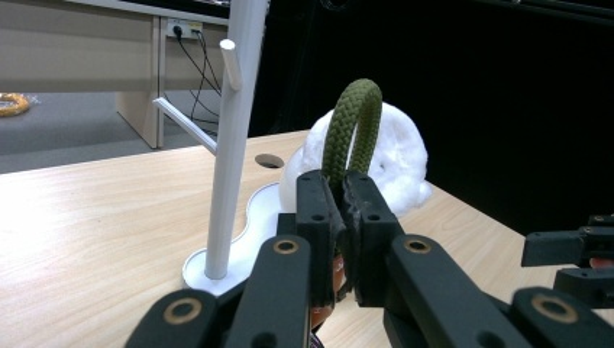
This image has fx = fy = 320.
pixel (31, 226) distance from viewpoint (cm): 29
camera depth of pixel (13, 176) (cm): 34
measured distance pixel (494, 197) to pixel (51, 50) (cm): 165
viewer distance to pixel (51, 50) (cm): 111
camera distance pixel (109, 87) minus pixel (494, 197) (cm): 20
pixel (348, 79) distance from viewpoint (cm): 137
